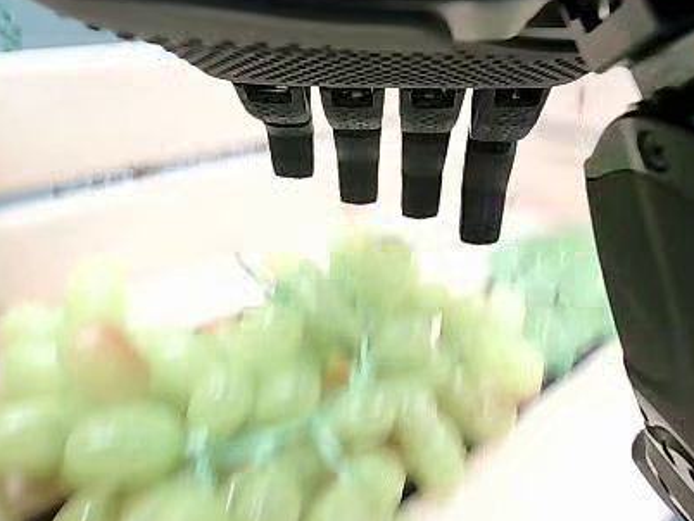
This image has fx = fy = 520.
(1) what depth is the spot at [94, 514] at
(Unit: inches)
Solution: 6.3 inches
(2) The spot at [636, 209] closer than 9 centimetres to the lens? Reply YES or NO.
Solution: YES
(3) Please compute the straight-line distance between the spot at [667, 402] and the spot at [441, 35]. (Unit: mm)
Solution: 61 millimetres
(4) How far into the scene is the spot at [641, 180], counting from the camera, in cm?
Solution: 5.9 centimetres
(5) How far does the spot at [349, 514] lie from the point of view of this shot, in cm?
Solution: 15.0 centimetres
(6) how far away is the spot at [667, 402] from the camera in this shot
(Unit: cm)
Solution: 7.4 centimetres
